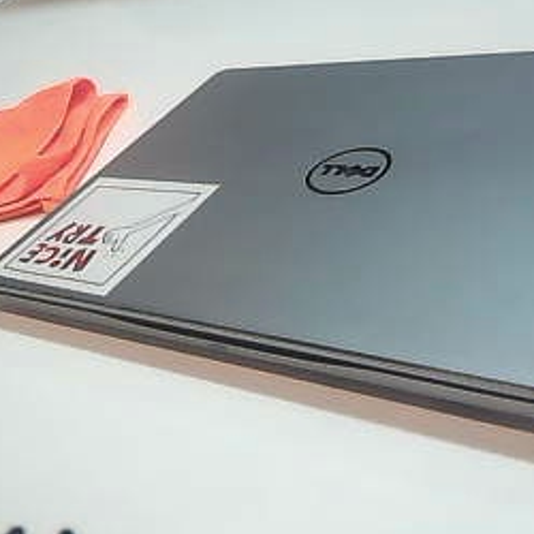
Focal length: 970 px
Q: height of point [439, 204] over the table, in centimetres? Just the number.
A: 2.1
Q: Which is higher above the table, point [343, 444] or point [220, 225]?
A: point [220, 225]
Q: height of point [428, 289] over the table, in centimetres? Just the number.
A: 1.9
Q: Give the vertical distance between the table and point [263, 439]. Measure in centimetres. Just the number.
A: 0.0
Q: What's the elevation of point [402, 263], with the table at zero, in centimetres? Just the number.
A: 2.0
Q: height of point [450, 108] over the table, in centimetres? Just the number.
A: 2.1
